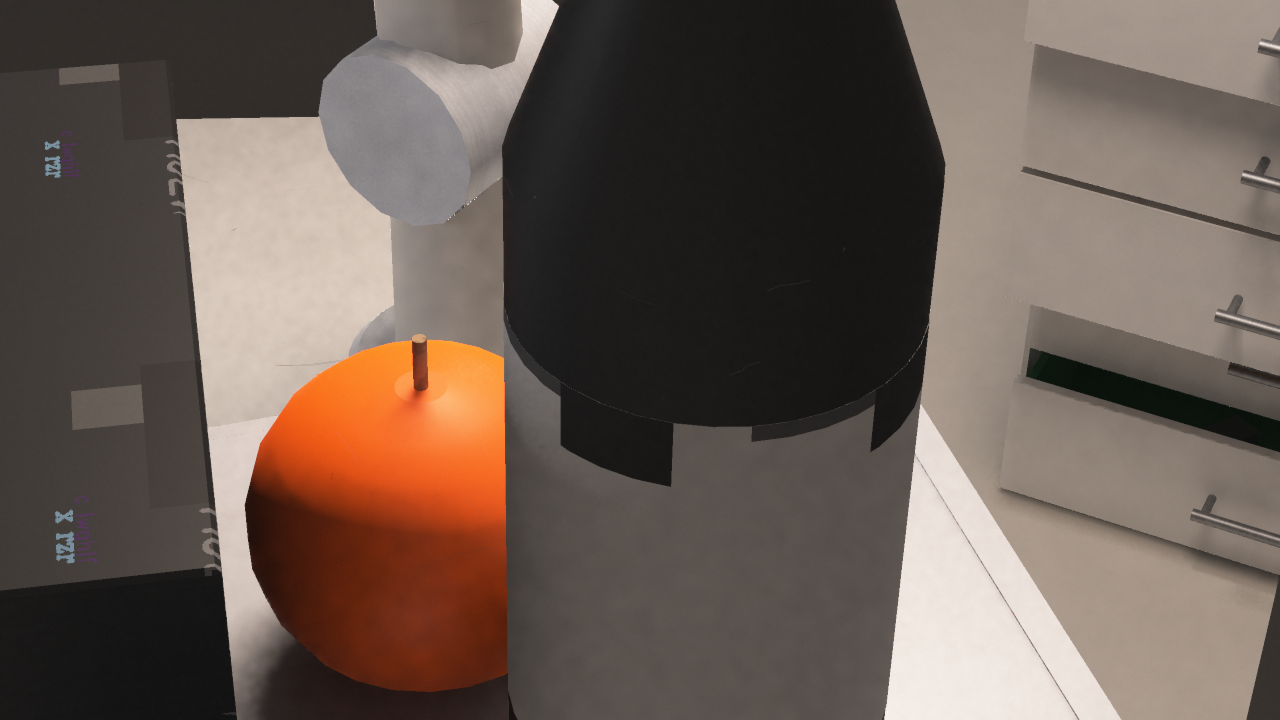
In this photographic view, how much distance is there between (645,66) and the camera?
327 millimetres

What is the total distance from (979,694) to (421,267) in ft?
1.718

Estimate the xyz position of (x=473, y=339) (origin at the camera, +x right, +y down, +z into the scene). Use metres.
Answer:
(-0.062, -0.008, 0.983)

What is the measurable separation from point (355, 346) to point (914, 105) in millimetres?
693

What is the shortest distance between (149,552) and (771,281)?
0.090 m

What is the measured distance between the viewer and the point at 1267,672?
1485 millimetres

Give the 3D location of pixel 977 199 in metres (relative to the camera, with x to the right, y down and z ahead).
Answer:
(0.366, -0.174, 2.857)

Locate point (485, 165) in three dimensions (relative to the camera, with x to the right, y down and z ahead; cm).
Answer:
(-5.4, -6.8, 91.6)

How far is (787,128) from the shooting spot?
327 millimetres

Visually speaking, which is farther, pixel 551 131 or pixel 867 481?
pixel 867 481

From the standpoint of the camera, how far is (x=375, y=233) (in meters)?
1.138

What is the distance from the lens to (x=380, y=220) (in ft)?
3.760

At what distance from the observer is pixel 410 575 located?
17.01 inches

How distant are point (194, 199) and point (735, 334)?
0.847m

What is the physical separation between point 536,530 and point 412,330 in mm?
617

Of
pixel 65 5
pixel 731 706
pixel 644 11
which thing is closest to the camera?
pixel 644 11

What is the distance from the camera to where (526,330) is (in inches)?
14.04

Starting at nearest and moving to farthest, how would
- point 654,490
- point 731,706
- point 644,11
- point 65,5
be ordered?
point 644,11
point 654,490
point 731,706
point 65,5

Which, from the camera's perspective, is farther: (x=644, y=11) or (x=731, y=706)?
(x=731, y=706)

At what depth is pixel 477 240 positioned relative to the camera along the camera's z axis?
95.7 centimetres

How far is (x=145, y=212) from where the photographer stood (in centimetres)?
41.0

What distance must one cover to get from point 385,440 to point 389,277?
26.85 inches
